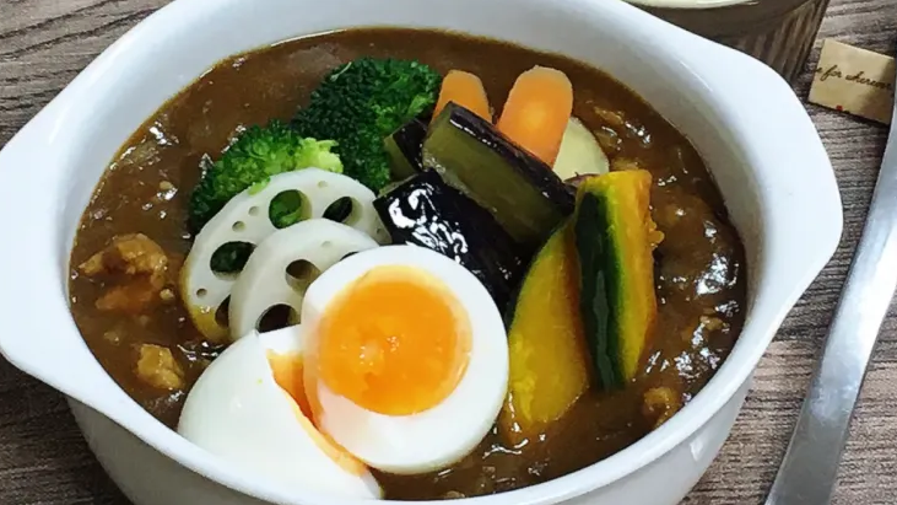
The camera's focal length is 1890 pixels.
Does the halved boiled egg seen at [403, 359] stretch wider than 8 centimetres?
no
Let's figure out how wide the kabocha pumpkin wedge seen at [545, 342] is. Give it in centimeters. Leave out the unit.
1.7
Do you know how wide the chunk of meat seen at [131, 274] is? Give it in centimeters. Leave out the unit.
2.1
